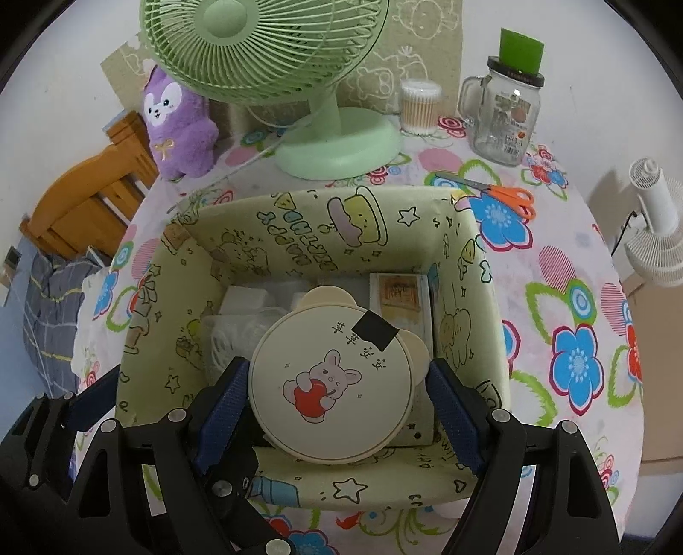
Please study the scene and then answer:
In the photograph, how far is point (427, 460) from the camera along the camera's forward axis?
0.339 ft

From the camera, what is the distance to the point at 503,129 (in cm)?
22.5

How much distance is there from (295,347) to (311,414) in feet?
0.10

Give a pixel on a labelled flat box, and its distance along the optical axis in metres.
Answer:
(401, 299), 0.180 metres

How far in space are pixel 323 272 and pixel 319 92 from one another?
16.6cm

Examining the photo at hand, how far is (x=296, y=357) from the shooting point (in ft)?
0.37

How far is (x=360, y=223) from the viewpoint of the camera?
156mm

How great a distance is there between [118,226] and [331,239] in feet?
2.56

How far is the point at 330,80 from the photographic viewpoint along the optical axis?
0.17m

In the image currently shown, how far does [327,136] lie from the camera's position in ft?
0.95

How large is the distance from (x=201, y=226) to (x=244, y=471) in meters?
0.15

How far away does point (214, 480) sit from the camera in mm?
65

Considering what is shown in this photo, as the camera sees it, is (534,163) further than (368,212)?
Yes

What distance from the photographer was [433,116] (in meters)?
0.29

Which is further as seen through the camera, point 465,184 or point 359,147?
point 359,147

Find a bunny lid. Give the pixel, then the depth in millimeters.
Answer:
[329, 384], 107 millimeters

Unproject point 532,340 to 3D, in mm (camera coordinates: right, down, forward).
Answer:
(164, 41, 176)

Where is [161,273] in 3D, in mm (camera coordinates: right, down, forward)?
(-117, -13, 144)
